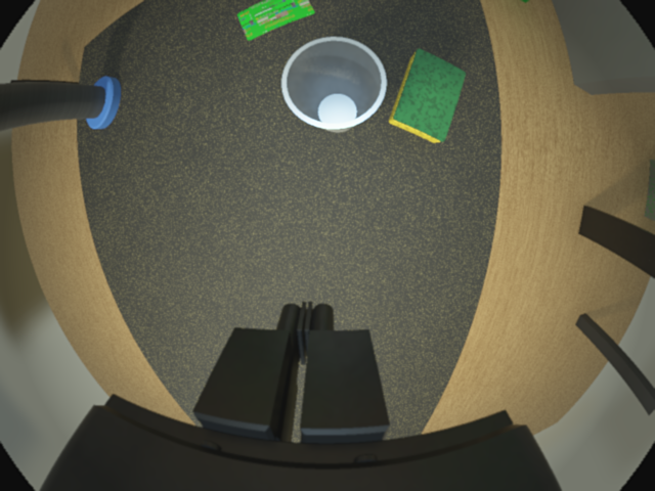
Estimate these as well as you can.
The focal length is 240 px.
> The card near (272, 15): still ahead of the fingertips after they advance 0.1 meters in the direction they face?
yes
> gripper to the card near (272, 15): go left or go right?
left
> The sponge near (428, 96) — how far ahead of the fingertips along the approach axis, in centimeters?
13.9 centimeters
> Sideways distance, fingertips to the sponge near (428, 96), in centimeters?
right: 10.8 centimeters
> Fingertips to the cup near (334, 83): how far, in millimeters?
205 millimeters
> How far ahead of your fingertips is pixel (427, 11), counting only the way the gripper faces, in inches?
6.3 inches
